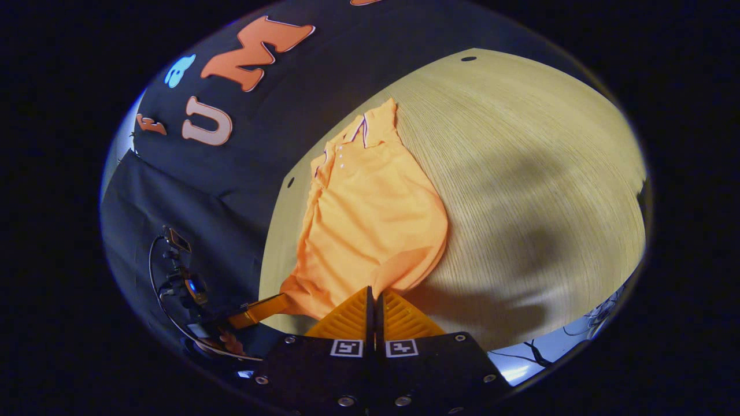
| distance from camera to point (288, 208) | 57.0 centimeters |
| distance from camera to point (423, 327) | 8.4 centimeters |
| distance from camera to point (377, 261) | 21.4 centimeters |
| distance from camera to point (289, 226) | 48.5 centimeters |
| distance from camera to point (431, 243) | 17.3 centimeters |
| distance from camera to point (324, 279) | 25.9 centimeters |
